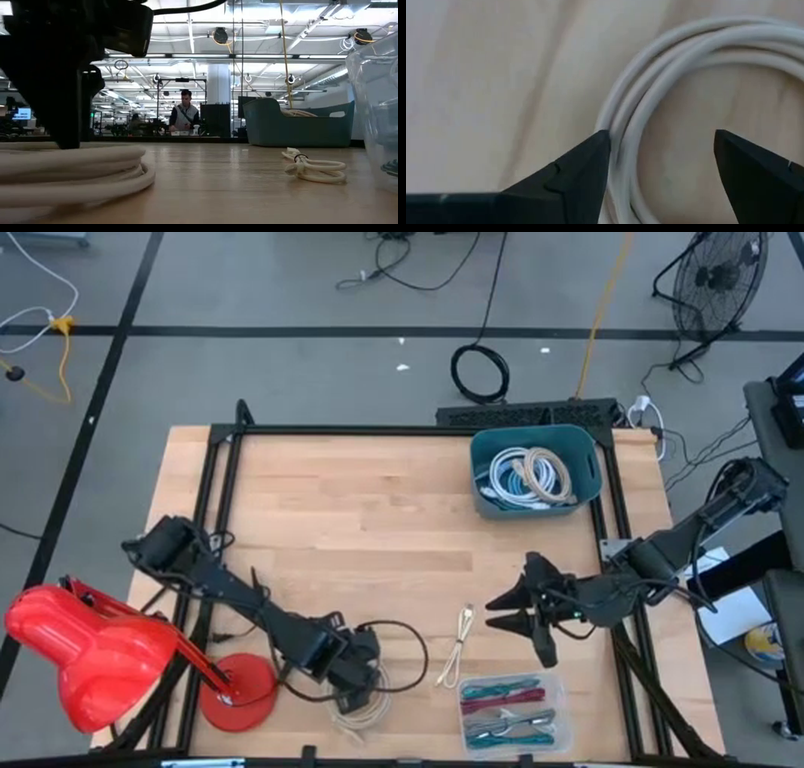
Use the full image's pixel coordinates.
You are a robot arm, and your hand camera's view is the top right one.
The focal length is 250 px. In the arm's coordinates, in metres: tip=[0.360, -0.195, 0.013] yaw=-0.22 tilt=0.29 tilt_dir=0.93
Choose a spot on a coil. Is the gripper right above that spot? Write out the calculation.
Coil: pixel (728, 99)
Where the gripper would land: (653, 130)
Offset right in the picture ≈ 0.038 m
Offset up in the picture ≈ 0.016 m
Picture right, in the arm's axes = (cos(yaw), sin(yaw)) = (cos(-0.22), sin(-0.22)) = (0.976, -0.218)
Picture up, in the arm's axes = (-sin(yaw), cos(yaw)) = (0.218, 0.976)
Move = offset right · picture right + offset up · picture up = 0.038 · (0.976, -0.218) + 0.016 · (0.218, 0.976) = (0.041, 0.007) m
Goal = tip + move = (0.360, -0.195) + (0.041, 0.007) = (0.401, -0.188) m
Length of the move = √(0.041² + 0.007²) = 0.042 m
Lined up (within 0.02 m)? 0.042 ≥ 0.02, so no
